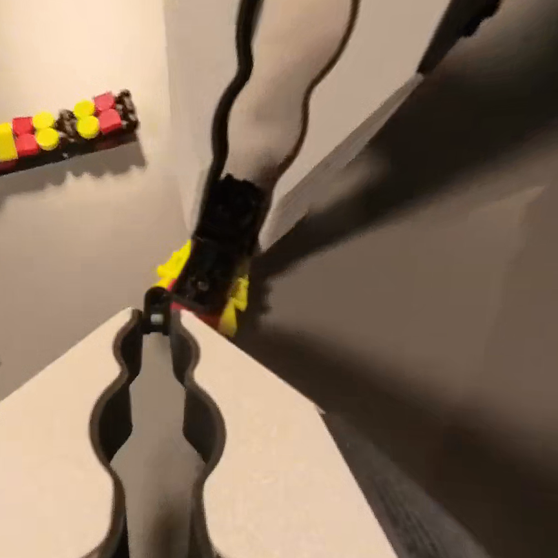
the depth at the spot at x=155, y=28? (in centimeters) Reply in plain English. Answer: Estimated at 23.4 cm.
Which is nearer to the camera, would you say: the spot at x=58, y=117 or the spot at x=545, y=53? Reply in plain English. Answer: The spot at x=58, y=117 is closest.
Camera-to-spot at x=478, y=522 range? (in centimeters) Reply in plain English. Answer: The camera is 16.2 cm from the spot at x=478, y=522.
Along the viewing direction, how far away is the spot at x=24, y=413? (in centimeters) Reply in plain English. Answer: Around 8.5 cm.
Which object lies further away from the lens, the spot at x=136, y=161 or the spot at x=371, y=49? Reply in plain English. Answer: The farther one is the spot at x=136, y=161.
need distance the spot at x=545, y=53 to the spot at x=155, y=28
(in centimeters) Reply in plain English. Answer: Best guess: 15.6 cm.
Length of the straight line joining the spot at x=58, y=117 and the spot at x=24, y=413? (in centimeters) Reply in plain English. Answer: The distance is about 14.5 cm.
